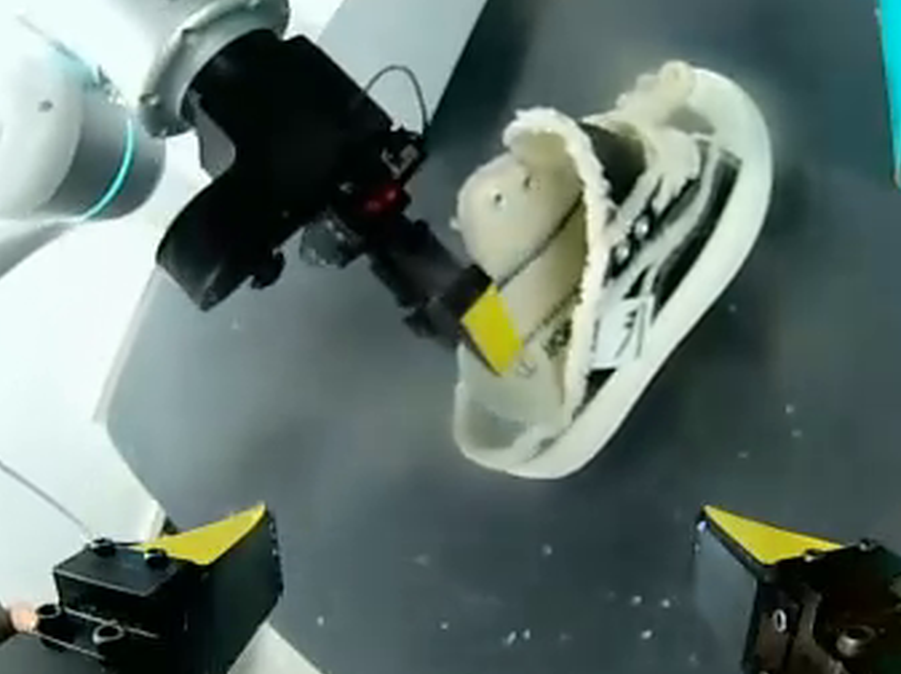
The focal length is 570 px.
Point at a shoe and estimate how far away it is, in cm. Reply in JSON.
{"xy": [608, 223], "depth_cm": 23.8}
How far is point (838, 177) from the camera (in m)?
0.281
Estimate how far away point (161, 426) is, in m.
0.540
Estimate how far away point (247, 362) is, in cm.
49.1
